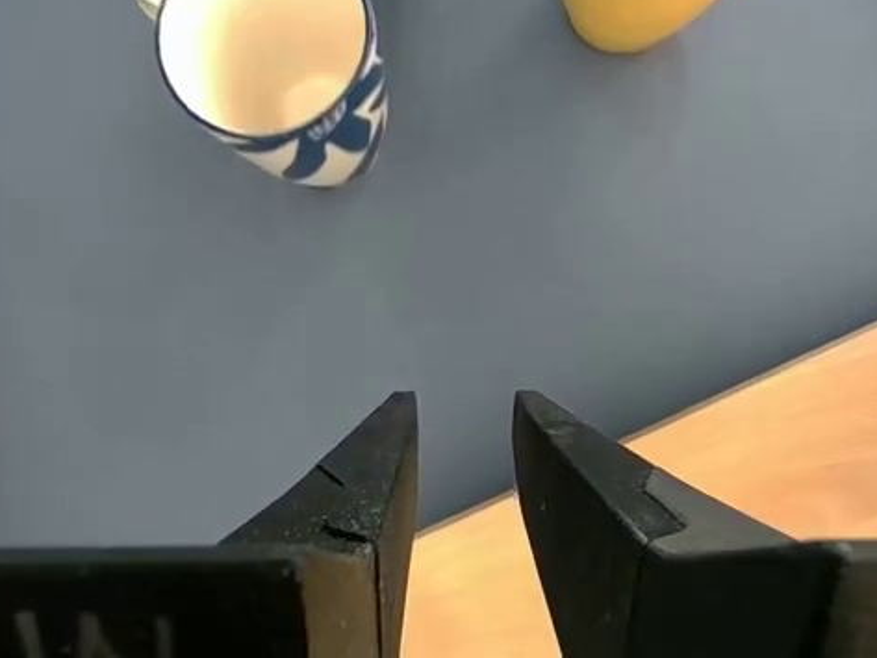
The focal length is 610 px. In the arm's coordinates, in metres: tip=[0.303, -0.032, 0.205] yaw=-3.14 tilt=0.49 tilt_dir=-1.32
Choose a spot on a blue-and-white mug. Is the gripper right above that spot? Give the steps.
Blue-and-white mug: at (269, 62)
Spot straight below the gripper: (494, 405)
Gap right in the picture ~ -0.106 m
Gap up in the picture ~ 0.165 m
Picture right, in the arm's axes = (cos(yaw), sin(yaw)) = (cos(-3.14), sin(-3.14)) = (-1.000, -0.002)
Picture up, in the arm's axes = (-sin(yaw), cos(yaw)) = (0.002, -1.000)
Move = gap right * picture right + gap up * picture up = -0.106 * (-1.000, -0.002) + 0.165 * (0.002, -1.000) = (0.106, -0.165) m
Target = tip + move = (0.303, -0.032) + (0.106, -0.165) = (0.409, -0.197) m
Distance to move = sqrt(0.106**2 + (-0.165)**2) = 0.196 m
Lined up (within 0.02 m)? 0.196 >= 0.02, so no
